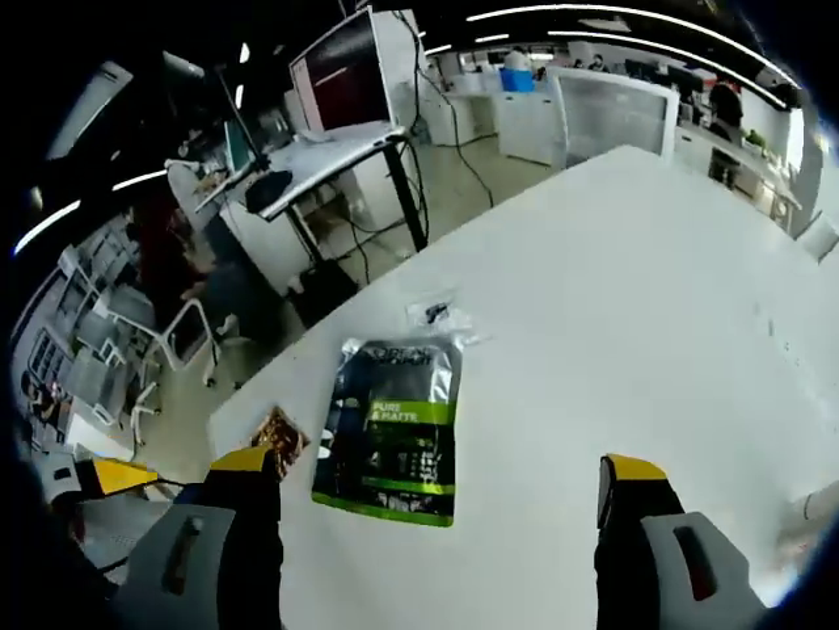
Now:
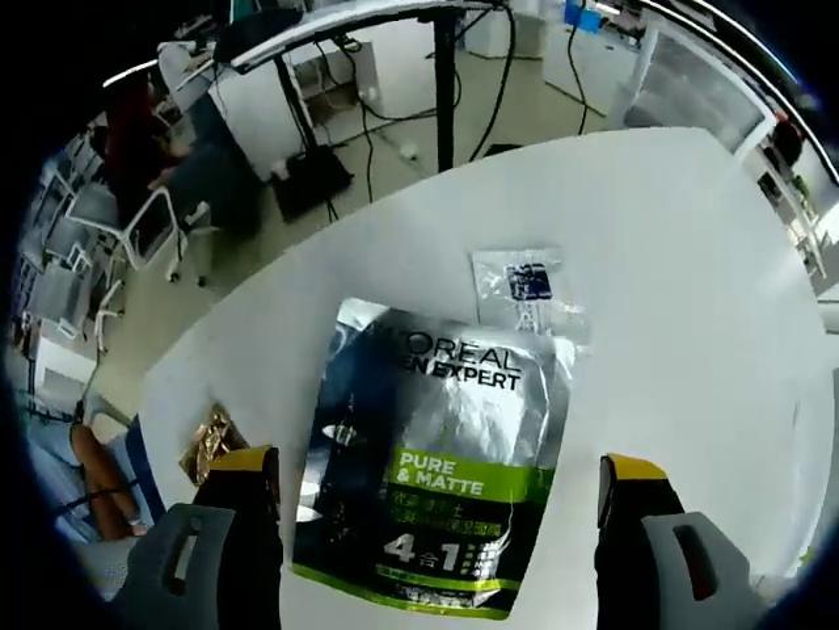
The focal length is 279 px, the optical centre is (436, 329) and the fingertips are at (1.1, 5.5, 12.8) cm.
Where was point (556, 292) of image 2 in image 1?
[451, 314]
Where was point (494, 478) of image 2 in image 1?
[422, 410]
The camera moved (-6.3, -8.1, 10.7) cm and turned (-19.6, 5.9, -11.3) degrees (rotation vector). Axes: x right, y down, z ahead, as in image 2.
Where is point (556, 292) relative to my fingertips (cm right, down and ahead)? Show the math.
In image 1: (451, 314)
Lens distortion: too large to triangulate
Estimated depth: about 13.8 cm
Right of the camera: about 6.4 cm
Down from the camera: about -2.0 cm
Offset = (right, down, depth) - fingertips = (6.4, -2.0, 13.8) - (1.1, 5.5, 12.8) = (5.3, -7.5, 1.0) cm
If I closed now, would that point be between the fingertips? no
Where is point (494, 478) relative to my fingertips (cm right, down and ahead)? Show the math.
In image 1: (422, 410)
Lens distortion: too large to triangulate
Estimated depth: about 10.7 cm
Right of the camera: about 2.5 cm
Down from the camera: about 6.5 cm
Offset = (right, down, depth) - fingertips = (2.5, 6.5, 10.7) - (1.1, 5.5, 12.8) = (1.4, 1.0, -2.1) cm
If I closed now, would that point be between the fingertips? yes
